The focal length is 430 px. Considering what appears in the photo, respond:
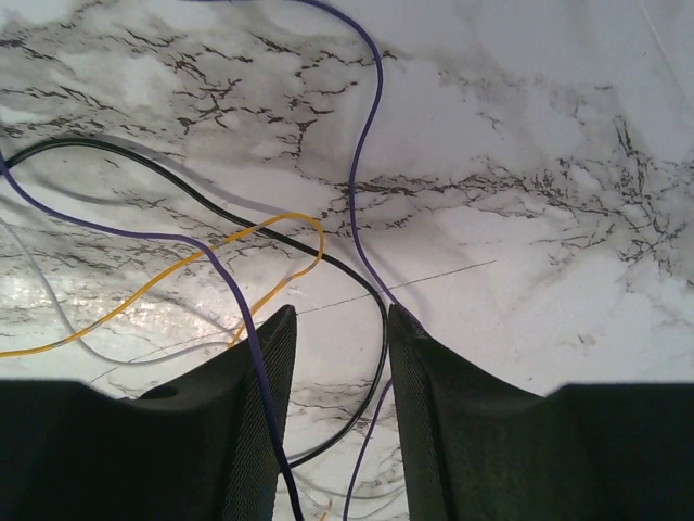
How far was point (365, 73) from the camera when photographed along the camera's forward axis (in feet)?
0.506

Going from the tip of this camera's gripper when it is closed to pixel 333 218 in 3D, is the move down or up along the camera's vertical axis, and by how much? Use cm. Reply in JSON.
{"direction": "up", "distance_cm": 3.6}

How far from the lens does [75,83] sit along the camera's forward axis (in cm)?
13.6

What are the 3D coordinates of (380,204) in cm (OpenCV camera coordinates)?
(1.3, -2.4, 17.5)

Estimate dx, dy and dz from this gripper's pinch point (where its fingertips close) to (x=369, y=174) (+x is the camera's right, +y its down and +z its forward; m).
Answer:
(0.014, -0.053, 0.020)

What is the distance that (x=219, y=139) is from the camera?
0.153 m

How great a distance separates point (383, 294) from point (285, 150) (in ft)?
0.251

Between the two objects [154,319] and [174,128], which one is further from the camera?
[154,319]

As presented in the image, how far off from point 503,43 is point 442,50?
0.025m

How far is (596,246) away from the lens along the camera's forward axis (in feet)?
0.683

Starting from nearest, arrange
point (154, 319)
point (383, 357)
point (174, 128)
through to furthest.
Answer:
point (174, 128) < point (154, 319) < point (383, 357)

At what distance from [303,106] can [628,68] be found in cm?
13.7

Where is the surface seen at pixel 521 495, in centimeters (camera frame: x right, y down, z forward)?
(1.7, 2.2, 4.1)

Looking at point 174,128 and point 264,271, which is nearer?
point 174,128

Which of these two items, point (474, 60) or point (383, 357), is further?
point (383, 357)

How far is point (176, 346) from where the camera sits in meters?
0.180

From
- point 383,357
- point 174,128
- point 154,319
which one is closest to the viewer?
point 174,128

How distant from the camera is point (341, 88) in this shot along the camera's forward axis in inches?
6.08

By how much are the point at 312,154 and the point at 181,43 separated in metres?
0.056

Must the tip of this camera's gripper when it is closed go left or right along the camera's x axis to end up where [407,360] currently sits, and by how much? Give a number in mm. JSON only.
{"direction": "right", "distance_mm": 19}

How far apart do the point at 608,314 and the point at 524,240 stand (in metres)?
0.076

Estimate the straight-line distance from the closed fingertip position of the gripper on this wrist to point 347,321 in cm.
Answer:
4.6

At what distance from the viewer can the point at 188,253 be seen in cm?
16.6

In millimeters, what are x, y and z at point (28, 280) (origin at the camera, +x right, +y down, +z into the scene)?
(-120, 7, 157)

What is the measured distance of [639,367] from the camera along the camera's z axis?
0.820 feet

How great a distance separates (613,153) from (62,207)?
0.226 metres

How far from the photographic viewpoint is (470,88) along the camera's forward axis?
0.165m
